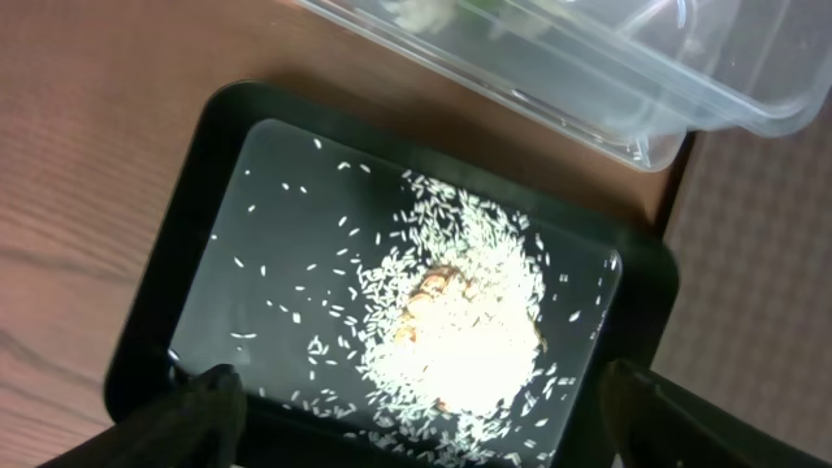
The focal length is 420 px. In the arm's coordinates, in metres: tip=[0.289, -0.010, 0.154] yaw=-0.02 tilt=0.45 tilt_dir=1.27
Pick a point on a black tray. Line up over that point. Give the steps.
Black tray: at (255, 151)
Going straight down, the gripper lands at: (381, 285)
Error right in the image ≈ -0.074 m
Error up in the image ≈ 0.079 m
Image right, in the arm's axes = (cos(yaw), sin(yaw)) = (cos(-0.02), sin(-0.02)) = (1.000, -0.020)
Image up, in the arm's axes = (-sin(yaw), cos(yaw)) = (0.020, 1.000)
Move = error right * image right + error up * image up = -0.074 * (1.000, -0.020) + 0.079 * (0.020, 1.000) = (-0.072, 0.080) m
Goal = tip + move = (0.289, -0.010) + (-0.072, 0.080) = (0.217, 0.070) m
Length of the move = sqrt((-0.072)^2 + 0.080^2) = 0.108 m
Lined up to begin with (within 0.02 m)? 0.108 >= 0.02, so no
